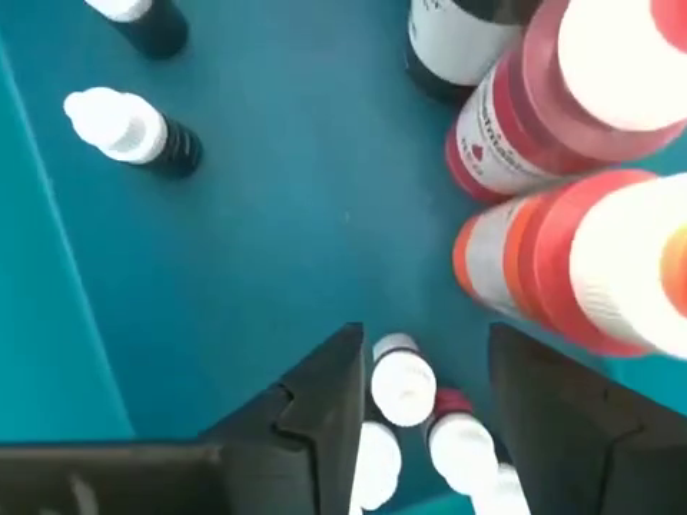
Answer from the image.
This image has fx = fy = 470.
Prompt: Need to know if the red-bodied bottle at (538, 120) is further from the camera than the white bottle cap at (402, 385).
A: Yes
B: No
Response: B

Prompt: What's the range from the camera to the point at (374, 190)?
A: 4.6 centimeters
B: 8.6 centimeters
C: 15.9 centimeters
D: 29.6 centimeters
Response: C

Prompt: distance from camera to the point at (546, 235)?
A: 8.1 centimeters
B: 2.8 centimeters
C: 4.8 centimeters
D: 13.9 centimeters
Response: A

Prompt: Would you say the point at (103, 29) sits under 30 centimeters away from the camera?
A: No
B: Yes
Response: B

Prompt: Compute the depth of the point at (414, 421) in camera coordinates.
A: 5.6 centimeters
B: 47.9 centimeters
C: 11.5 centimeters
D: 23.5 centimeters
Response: C

